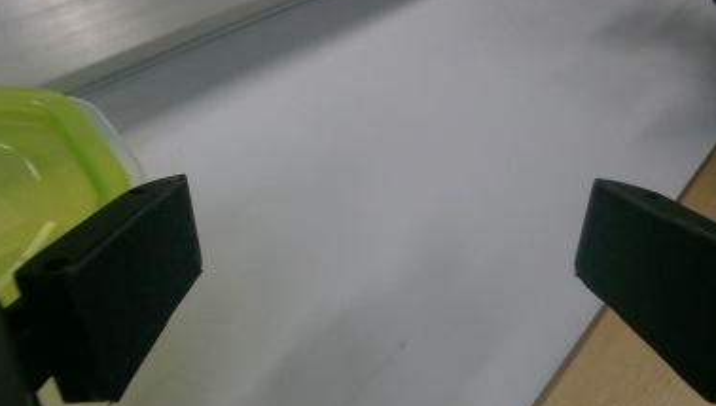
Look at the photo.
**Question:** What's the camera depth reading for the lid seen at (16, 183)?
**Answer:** 5 inches

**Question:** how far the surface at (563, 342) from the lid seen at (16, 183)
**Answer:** 7 inches

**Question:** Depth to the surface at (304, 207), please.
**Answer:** 7 inches

